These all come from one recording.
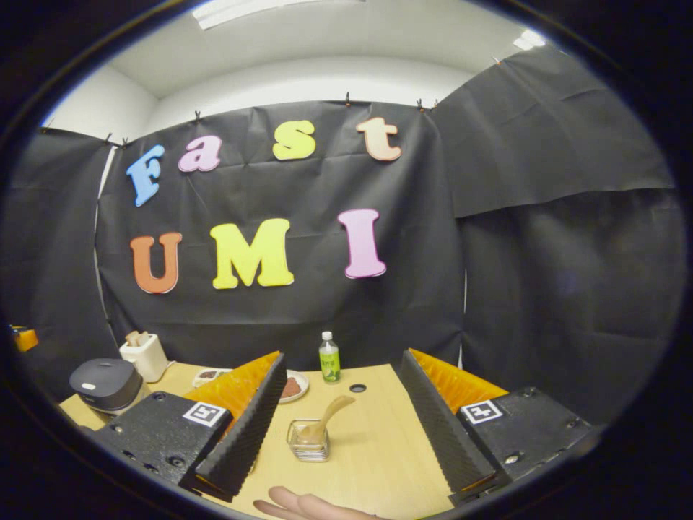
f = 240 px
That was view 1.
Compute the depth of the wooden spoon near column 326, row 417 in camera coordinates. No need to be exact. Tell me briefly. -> 336 millimeters from the camera.
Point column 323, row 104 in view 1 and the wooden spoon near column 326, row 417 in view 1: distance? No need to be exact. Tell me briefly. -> Around 1341 millimeters, point to point.
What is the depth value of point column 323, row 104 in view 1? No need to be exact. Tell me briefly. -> Around 895 millimeters.
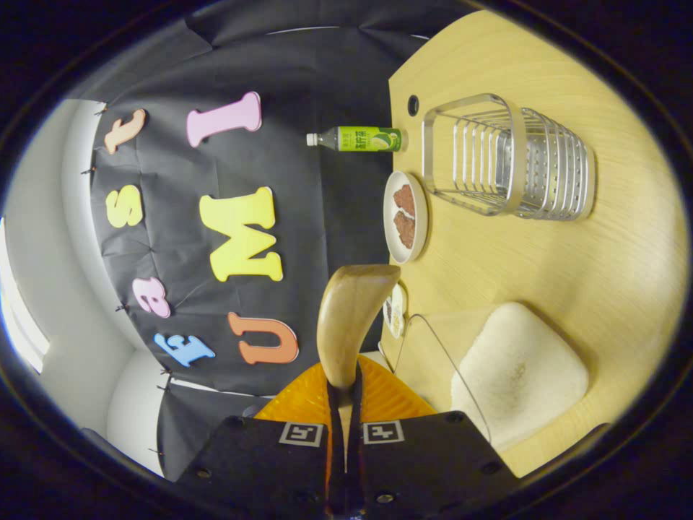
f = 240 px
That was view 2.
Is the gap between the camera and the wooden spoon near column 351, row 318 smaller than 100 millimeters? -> Yes.
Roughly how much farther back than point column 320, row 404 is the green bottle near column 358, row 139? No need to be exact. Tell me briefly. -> The green bottle near column 358, row 139 sits 326 millimeters further back.
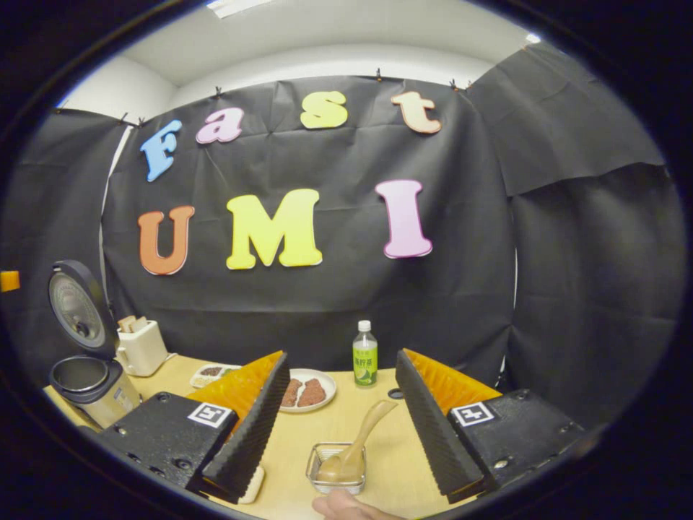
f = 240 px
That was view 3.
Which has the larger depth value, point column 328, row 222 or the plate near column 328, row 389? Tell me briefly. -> It would be point column 328, row 222.
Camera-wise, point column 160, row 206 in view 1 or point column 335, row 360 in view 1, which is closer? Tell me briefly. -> Point column 335, row 360 in view 1 is in front.
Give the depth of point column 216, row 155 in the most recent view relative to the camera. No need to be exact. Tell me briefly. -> Maybe 736 millimeters.
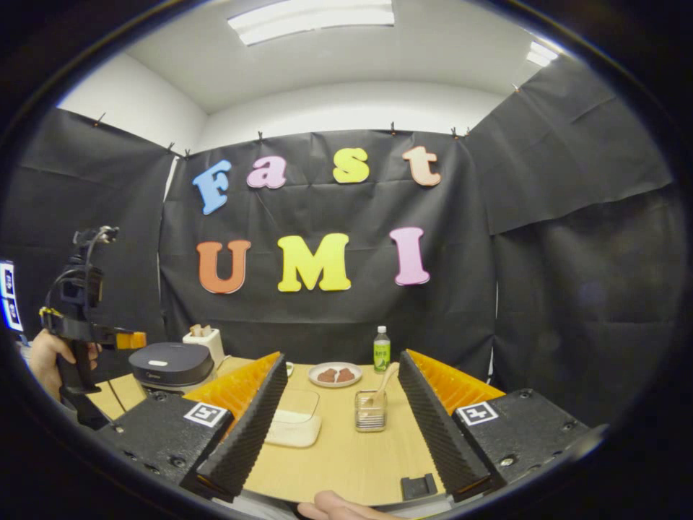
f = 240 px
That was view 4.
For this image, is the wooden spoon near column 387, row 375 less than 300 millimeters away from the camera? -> No.
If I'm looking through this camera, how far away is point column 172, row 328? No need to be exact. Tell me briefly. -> About 963 millimeters from the camera.
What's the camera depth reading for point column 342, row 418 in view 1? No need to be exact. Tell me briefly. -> About 467 millimeters from the camera.
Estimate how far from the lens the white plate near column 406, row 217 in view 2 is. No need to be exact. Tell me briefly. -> Depth: 523 millimeters.
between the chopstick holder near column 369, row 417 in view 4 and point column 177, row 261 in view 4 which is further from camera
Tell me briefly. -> Farther: point column 177, row 261 in view 4
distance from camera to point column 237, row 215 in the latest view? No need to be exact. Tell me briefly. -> Roughly 1096 millimeters.
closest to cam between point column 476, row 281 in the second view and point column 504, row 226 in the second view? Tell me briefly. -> Pretty sure it's point column 504, row 226 in the second view.
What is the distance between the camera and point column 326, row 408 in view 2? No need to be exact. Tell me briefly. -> Close to 71 millimeters.
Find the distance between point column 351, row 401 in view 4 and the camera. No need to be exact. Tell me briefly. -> I'd say 554 millimeters.
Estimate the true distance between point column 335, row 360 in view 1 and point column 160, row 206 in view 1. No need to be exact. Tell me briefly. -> 1052 millimeters or so.
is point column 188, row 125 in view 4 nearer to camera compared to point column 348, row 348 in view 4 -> No.
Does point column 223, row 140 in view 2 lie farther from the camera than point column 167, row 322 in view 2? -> No.
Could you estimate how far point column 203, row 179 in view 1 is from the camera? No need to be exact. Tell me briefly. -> The camera is 831 millimeters from point column 203, row 179 in view 1.
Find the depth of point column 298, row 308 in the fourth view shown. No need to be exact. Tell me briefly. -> Its depth is about 1030 millimeters.
